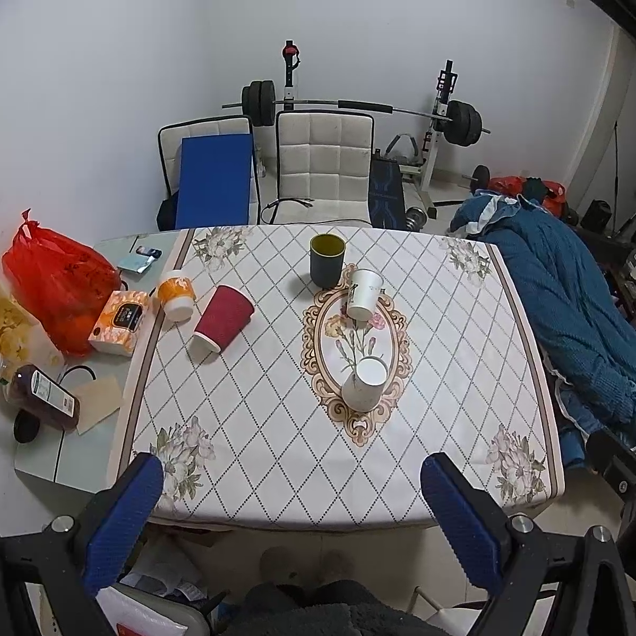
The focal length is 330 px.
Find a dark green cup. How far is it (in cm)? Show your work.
Location: (327, 260)
Edge pixels: (310, 260), (343, 262)
Span in the image = sqrt((343 - 310)**2 + (262 - 260)**2) = 33 px
Physical span ~ 6.9 cm
Distance = focal length * physical span / span in the image = 330 * 6.9 / 33 = 69.0 cm
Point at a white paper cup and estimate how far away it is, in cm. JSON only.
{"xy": [364, 384], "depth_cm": 51.1}
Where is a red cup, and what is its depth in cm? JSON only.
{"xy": [223, 326], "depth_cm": 61.3}
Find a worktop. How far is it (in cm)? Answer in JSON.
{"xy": [277, 435], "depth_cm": 56.0}
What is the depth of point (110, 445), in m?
0.546
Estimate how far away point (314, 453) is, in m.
0.543
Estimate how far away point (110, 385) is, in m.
0.608
